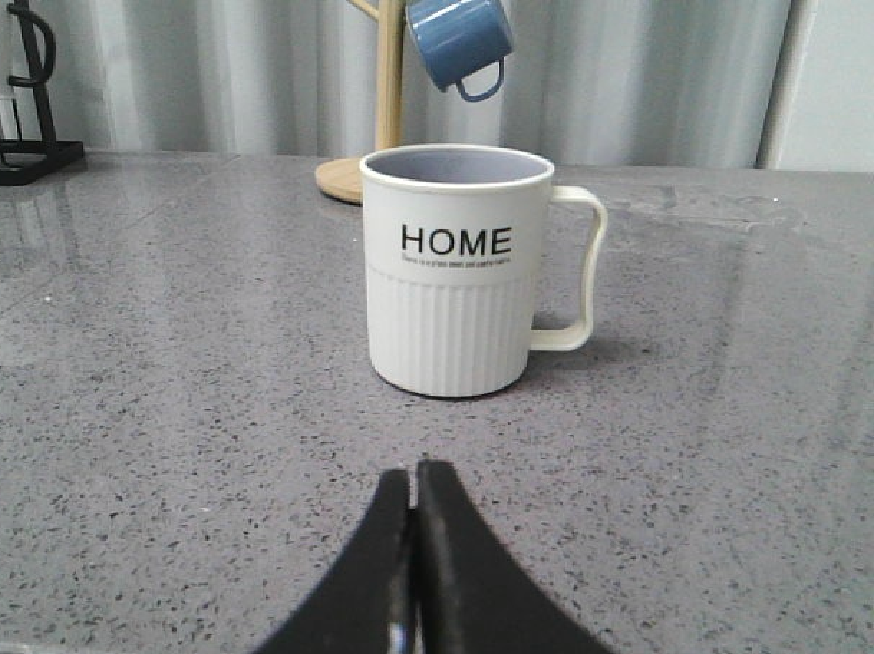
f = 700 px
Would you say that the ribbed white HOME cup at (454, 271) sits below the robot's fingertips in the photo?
No.
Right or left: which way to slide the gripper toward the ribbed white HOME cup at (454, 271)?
My answer: right.
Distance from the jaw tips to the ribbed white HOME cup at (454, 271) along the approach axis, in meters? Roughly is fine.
Still 0.18 meters.
